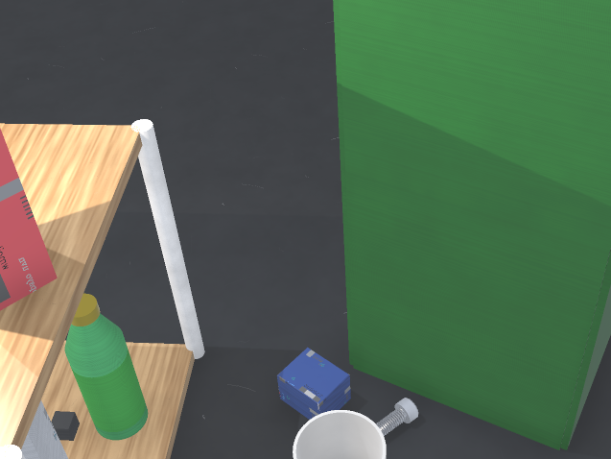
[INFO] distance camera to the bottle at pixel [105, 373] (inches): 32.7
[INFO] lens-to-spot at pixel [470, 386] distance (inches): 34.6
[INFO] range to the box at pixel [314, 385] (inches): 35.5
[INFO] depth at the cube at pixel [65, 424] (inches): 35.3
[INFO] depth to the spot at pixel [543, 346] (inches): 30.9
